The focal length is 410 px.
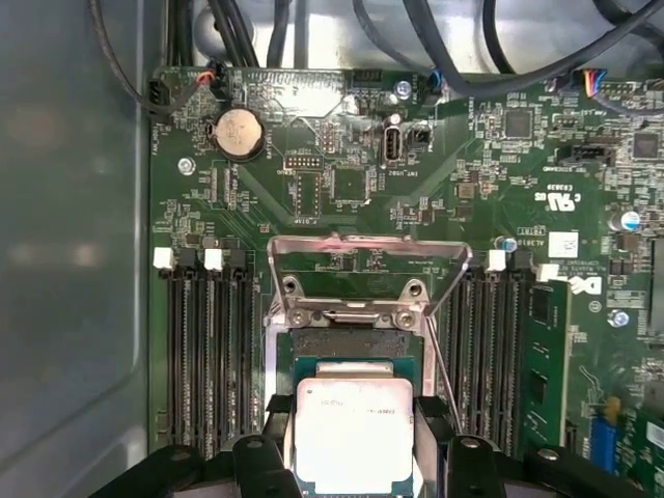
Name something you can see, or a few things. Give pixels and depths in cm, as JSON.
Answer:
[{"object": "cpu", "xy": [353, 449], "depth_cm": 14.4}]

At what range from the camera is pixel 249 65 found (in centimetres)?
19.1

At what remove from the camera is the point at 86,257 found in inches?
5.51

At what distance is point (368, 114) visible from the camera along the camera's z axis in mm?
182

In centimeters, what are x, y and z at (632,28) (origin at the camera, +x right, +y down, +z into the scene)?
(12.3, -9.2, 16.6)

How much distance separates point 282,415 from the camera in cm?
12.5

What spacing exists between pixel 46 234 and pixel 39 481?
7.3 cm

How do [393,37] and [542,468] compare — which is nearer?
[542,468]

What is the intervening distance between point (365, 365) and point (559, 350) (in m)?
0.075

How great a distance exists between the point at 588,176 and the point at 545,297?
0.063 metres

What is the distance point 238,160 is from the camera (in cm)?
18.1

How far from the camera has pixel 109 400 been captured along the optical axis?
0.515ft

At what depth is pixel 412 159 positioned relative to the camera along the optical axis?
18.3 centimetres

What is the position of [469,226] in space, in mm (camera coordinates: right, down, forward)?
(62, -12, 184)

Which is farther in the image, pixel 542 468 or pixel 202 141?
pixel 202 141

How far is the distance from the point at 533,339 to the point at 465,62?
5.15 inches

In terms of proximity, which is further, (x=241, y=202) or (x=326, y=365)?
(x=241, y=202)

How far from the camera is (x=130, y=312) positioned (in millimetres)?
172
